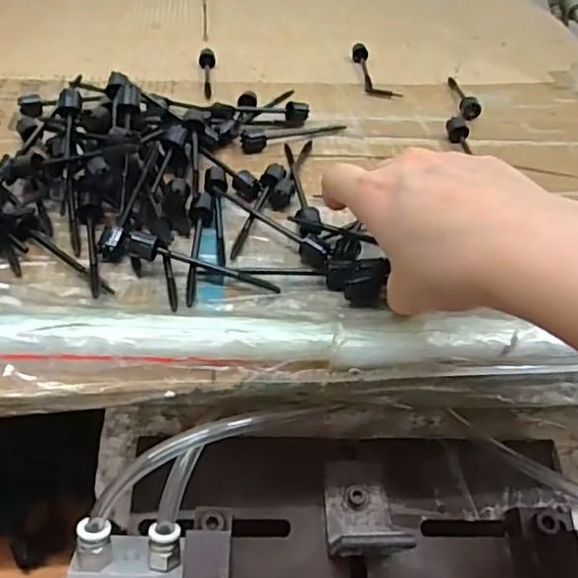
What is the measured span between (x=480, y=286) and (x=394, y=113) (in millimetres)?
312

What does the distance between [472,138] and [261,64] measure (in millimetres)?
216

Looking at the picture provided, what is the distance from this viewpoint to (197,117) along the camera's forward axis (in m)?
0.401

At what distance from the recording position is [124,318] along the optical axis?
28.2 cm

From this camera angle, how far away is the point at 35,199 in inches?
14.00

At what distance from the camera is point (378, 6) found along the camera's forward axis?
69.8 cm

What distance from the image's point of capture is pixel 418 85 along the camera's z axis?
0.540m

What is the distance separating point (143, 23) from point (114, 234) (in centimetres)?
39.1

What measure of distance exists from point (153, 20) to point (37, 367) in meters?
0.487

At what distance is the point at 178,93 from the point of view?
0.499 m

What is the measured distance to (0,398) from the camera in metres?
0.267

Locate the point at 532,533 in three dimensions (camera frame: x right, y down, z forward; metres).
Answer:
(0.127, 0.128, 0.314)

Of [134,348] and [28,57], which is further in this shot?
[28,57]

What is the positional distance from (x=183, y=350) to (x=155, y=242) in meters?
0.071

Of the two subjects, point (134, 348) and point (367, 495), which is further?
point (367, 495)

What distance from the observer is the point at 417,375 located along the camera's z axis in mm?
288

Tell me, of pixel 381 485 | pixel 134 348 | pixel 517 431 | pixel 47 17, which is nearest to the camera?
pixel 134 348

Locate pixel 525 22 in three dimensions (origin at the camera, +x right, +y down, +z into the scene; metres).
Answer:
(0.274, -0.310, 0.687)

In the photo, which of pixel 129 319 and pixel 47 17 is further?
pixel 47 17

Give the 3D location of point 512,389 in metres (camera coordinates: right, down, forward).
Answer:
(0.110, 0.049, 0.295)

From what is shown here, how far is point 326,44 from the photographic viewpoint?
607 millimetres

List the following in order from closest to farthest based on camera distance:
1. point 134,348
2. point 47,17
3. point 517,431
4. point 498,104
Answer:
point 134,348, point 517,431, point 498,104, point 47,17

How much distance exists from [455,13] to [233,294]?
0.551m
